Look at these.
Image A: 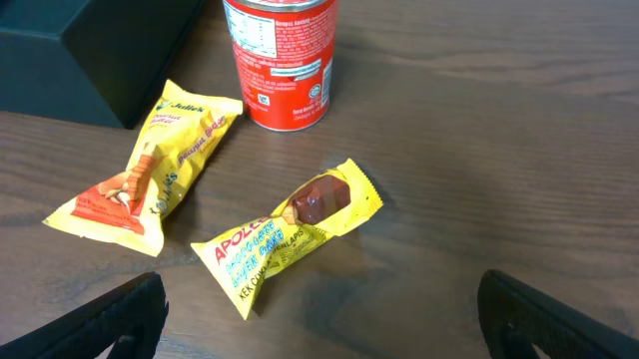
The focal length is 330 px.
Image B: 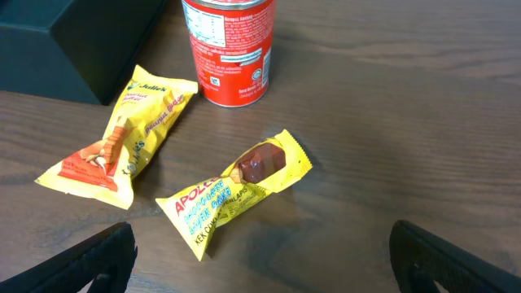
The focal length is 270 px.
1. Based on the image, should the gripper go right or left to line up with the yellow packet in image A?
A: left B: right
A
